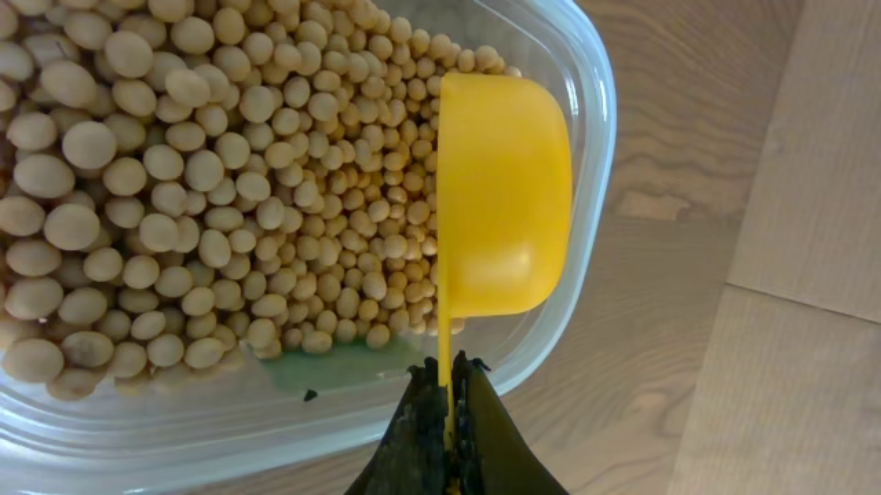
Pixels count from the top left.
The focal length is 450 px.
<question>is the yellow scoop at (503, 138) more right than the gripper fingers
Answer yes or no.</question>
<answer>Yes</answer>
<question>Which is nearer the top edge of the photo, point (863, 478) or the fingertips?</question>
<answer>The fingertips</answer>
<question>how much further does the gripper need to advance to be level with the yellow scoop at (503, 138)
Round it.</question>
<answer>2 centimetres</answer>
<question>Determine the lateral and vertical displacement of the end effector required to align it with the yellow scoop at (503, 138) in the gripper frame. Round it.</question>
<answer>1 centimetre to the right, then 5 centimetres up</answer>
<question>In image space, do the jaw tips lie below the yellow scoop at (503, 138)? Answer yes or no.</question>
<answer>Yes</answer>
